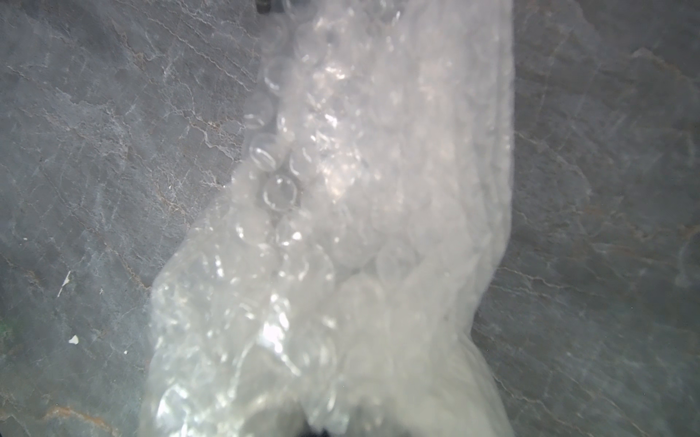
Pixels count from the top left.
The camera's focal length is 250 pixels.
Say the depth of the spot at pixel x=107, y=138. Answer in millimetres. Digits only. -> 194
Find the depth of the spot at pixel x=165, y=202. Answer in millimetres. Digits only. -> 180
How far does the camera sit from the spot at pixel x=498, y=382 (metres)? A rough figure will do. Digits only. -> 0.13
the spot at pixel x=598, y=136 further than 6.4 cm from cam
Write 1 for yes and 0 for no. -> 1
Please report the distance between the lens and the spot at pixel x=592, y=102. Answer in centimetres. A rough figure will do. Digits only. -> 12
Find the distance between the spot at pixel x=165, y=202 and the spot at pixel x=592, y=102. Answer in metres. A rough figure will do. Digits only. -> 0.26
